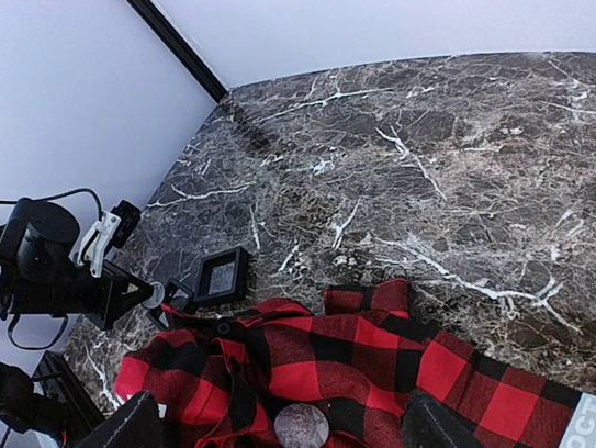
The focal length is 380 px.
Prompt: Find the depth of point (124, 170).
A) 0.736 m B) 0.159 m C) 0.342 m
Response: A

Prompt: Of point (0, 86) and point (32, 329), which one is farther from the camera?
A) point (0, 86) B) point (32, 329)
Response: B

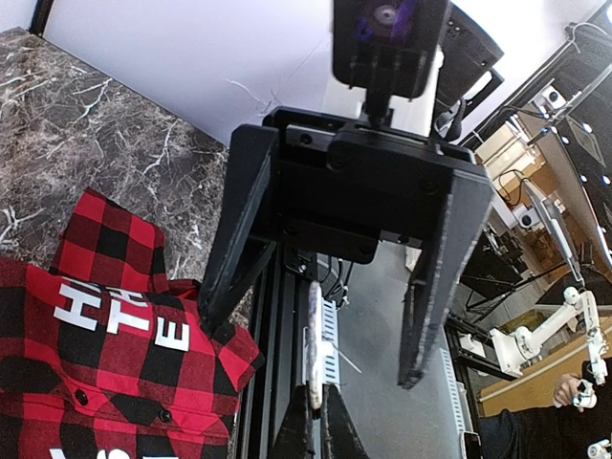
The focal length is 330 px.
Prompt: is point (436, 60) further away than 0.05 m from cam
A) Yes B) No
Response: A

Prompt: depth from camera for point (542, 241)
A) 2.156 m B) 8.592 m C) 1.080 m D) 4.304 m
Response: D

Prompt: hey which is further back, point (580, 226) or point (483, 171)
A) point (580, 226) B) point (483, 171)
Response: A

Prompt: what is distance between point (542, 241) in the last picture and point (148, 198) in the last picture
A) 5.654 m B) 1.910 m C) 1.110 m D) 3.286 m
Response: A

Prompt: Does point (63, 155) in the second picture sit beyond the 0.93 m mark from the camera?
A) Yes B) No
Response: B

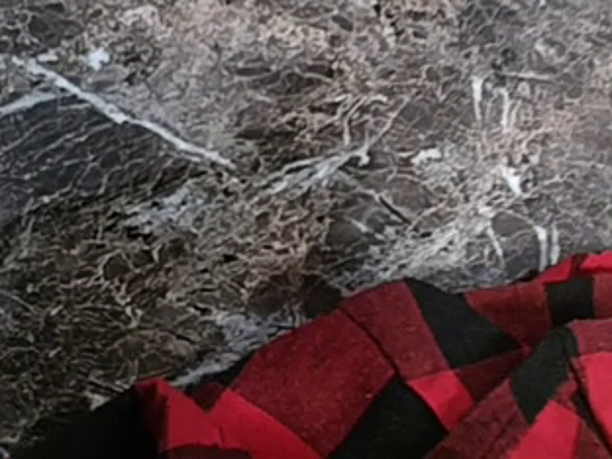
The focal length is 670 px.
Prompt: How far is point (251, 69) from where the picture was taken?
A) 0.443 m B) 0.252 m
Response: B

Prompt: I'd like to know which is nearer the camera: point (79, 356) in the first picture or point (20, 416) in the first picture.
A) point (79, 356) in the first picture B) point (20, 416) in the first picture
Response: B

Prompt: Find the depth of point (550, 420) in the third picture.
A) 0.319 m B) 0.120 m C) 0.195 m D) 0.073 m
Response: C

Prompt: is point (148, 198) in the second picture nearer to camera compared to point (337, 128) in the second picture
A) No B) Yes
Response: A

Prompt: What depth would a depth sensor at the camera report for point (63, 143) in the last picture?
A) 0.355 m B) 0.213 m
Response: B

